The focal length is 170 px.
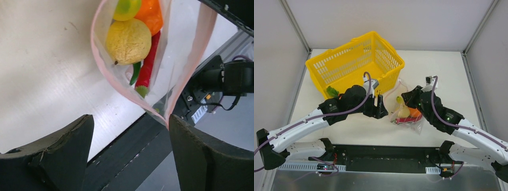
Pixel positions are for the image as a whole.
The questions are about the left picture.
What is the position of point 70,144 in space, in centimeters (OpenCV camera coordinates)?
(-3.1, 2.7, 9.7)

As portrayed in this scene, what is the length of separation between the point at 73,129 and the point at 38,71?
23.9 centimetres

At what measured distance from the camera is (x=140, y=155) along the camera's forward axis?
0.403 meters

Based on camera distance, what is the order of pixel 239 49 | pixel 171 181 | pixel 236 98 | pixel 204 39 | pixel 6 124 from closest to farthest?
pixel 204 39 < pixel 6 124 < pixel 236 98 < pixel 171 181 < pixel 239 49

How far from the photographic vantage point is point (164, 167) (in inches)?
17.27

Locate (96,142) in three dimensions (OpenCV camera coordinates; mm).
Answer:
(-63, 96, 351)

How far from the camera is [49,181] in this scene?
73 mm

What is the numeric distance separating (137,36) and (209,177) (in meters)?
0.190

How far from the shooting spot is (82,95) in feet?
1.107

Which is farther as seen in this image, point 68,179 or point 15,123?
point 15,123

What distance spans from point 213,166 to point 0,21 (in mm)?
347

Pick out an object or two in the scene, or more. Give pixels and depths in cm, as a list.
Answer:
- lemon (128, 41): 22.2 cm
- red chili (148, 67): 24.4 cm
- zipper (196, 55): 15.6 cm

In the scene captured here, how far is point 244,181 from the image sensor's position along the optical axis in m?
0.051

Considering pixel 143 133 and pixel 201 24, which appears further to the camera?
pixel 143 133

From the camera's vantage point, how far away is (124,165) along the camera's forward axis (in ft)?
1.257

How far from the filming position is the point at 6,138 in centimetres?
28.2

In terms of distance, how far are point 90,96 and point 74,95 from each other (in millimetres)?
31

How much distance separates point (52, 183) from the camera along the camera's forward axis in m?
0.075
